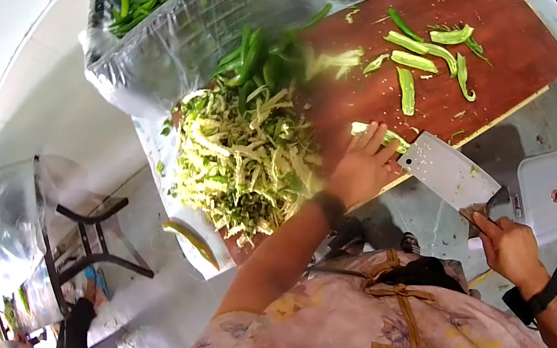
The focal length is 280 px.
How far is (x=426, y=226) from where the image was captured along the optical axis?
42.89 inches

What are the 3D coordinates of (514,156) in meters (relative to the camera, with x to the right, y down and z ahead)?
(1.108, -0.092, 0.987)

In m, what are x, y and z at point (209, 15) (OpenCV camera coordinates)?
(-0.135, -0.281, 0.437)

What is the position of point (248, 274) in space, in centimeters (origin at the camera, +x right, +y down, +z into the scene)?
(-3.9, 11.8, 31.7)

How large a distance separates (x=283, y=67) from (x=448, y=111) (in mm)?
352

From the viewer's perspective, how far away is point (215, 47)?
21.02 inches

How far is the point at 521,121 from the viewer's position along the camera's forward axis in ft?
3.351

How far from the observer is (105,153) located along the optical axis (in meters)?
1.566

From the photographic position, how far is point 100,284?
135.0 cm

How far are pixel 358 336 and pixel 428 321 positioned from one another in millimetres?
84

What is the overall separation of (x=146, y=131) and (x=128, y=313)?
1339 mm

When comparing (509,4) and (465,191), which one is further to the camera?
(509,4)

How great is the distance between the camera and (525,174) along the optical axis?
612mm

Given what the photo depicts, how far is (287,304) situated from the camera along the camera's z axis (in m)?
0.248

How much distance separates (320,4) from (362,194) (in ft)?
1.435

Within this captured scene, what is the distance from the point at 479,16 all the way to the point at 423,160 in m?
0.419

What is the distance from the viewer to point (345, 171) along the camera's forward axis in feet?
1.486

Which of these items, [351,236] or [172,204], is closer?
[351,236]

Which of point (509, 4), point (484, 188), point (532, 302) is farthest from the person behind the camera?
point (509, 4)

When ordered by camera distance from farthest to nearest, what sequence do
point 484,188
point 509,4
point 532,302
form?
point 509,4
point 484,188
point 532,302

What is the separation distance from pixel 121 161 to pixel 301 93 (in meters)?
1.403

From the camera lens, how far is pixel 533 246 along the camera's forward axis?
0.265m
